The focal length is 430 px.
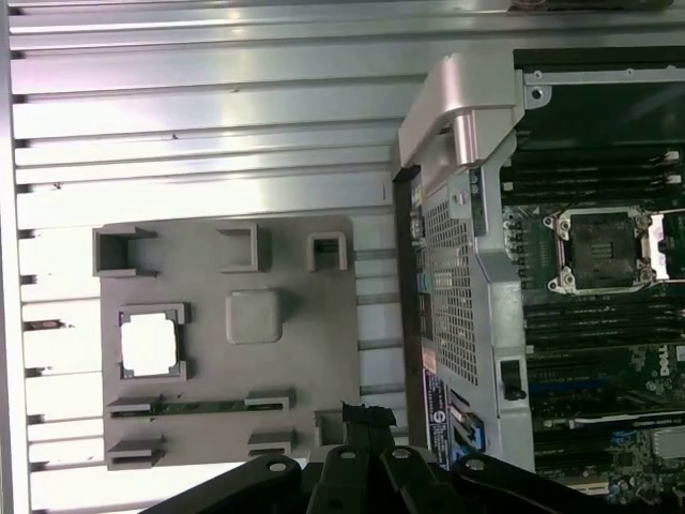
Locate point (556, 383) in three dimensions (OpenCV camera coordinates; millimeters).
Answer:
(186, 104, 364)

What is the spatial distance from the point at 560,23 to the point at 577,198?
6.91 inches

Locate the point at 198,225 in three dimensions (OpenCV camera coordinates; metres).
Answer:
(-0.123, -0.033, 0.367)

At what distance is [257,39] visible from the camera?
384mm

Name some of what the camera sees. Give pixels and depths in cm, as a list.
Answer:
- motherboard [599,354]: 36.8 cm
- cpu [148,347]: 34.6 cm

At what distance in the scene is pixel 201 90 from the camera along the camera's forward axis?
379mm

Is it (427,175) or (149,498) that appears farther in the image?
(149,498)

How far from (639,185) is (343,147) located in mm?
267

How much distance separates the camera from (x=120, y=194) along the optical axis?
37.1 centimetres

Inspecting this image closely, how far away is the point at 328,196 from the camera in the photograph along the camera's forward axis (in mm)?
380

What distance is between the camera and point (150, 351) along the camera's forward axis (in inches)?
13.62

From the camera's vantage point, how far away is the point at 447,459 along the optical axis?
0.356 m

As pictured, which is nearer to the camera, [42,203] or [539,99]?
[539,99]

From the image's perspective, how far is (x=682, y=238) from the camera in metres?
0.377

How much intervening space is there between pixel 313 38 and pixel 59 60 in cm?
22.7

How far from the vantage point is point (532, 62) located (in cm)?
21.7

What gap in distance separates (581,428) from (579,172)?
0.215 m

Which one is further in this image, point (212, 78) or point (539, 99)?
point (212, 78)
